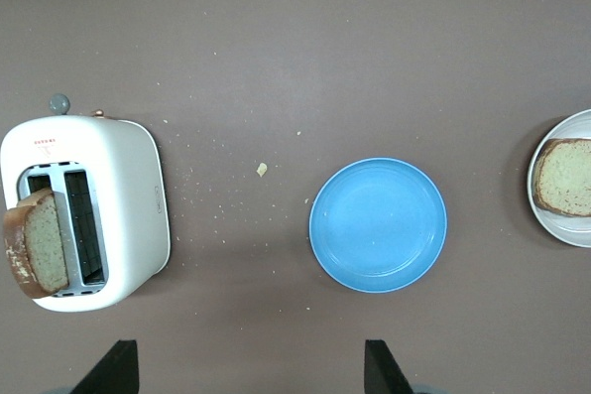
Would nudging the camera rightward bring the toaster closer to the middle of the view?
no
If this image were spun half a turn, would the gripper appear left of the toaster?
yes
